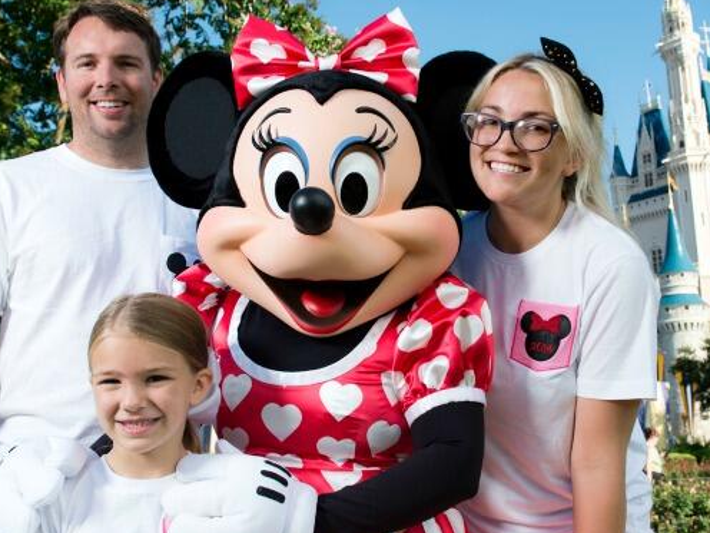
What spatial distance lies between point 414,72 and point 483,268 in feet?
1.96

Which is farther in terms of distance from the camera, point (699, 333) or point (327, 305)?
point (699, 333)

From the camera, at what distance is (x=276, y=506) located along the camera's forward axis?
6.78ft

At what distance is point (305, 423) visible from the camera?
239 cm

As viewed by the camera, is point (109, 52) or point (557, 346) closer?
point (557, 346)

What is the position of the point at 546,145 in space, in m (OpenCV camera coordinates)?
(0.52, -0.33, 2.60)

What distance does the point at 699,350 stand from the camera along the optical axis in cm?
5651

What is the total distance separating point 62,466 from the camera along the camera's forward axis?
2.09m

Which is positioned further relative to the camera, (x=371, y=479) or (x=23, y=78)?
(x=23, y=78)

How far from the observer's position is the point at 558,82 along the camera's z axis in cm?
266

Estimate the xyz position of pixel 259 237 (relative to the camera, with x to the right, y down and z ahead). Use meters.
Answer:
(-0.25, -0.08, 2.44)

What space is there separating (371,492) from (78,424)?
939 millimetres

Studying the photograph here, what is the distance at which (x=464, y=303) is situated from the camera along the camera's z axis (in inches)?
96.1

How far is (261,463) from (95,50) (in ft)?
5.42

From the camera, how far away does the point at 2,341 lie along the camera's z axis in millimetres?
2861

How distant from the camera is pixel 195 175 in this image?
2.92 meters

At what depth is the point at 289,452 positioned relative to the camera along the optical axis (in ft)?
7.96

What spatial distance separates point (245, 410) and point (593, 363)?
0.92m

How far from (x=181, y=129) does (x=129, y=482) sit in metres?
1.21

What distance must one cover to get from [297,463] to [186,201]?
3.14 ft

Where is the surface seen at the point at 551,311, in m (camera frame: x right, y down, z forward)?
(0.53, 0.12, 2.55)

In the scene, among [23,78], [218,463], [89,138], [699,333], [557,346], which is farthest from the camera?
[699,333]

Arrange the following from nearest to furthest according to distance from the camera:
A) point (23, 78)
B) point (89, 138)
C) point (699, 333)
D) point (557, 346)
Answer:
point (557, 346), point (89, 138), point (23, 78), point (699, 333)
